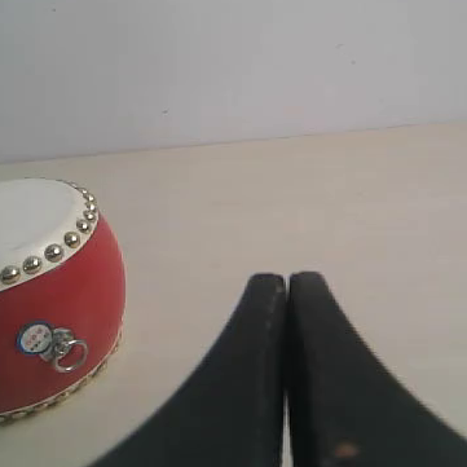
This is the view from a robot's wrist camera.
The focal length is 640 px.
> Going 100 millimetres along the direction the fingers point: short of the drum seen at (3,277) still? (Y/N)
Y
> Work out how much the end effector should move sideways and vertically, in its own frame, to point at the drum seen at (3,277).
left by 146 millimetres; down by 111 millimetres
